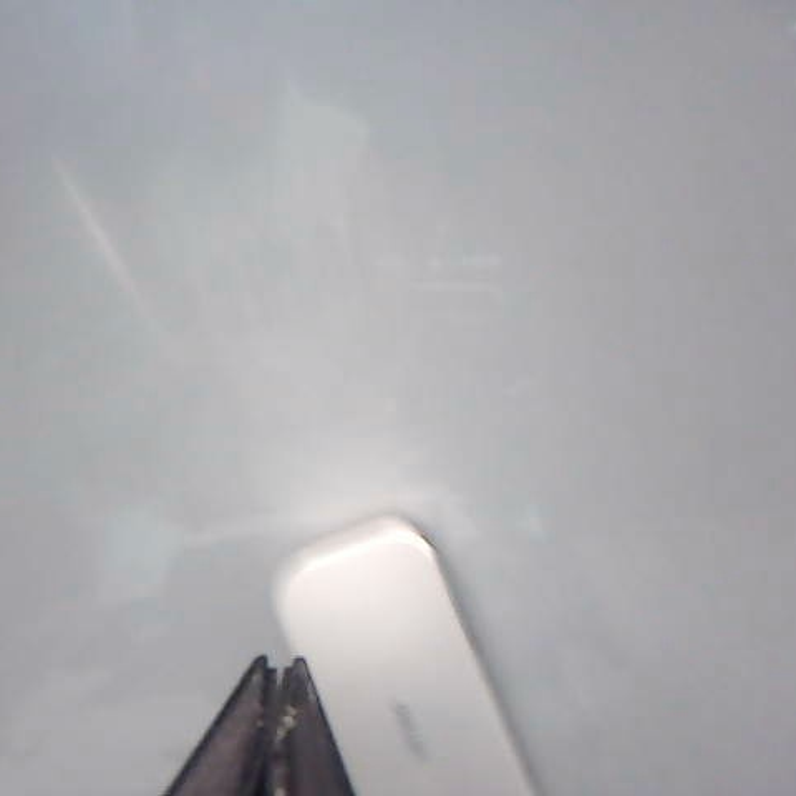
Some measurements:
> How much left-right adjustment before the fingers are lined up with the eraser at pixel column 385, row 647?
18 mm to the right
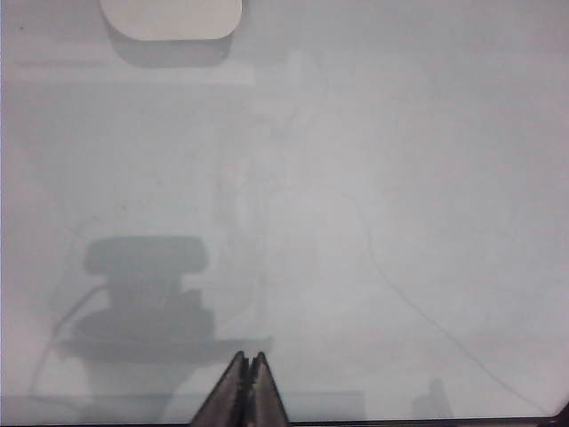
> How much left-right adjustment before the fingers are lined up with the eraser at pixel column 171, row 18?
47 mm to the left
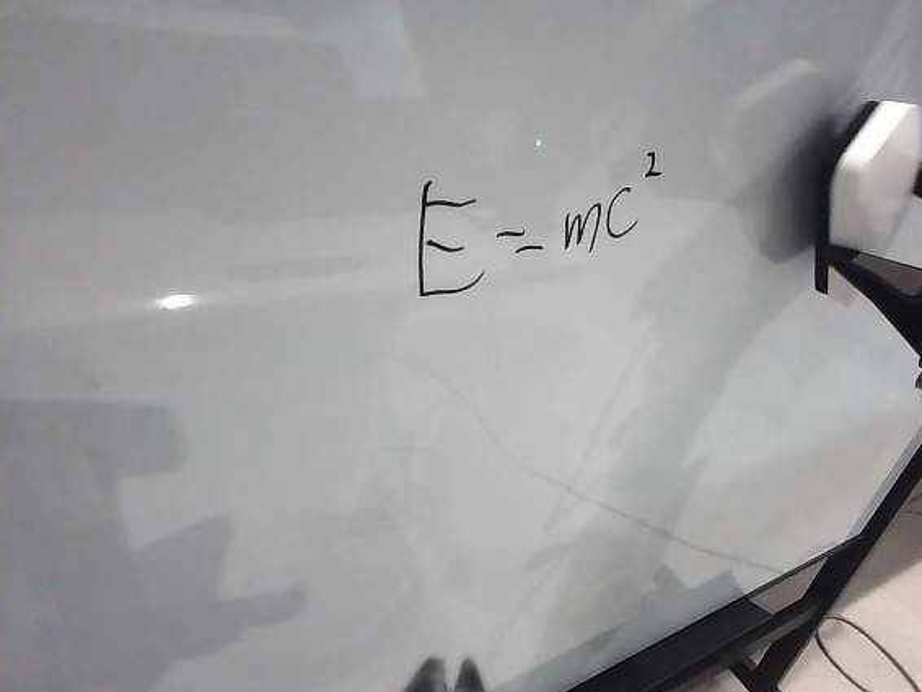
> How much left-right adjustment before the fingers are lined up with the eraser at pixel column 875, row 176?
202 mm to the right
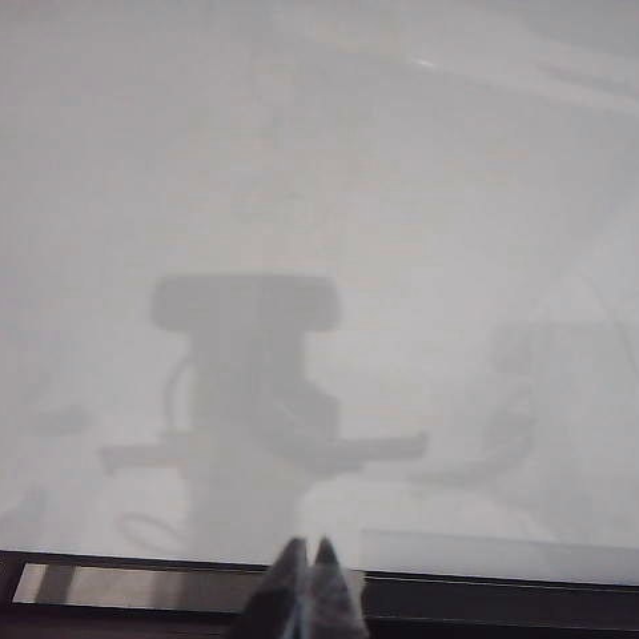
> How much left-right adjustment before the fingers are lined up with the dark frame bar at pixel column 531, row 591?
114 mm to the right
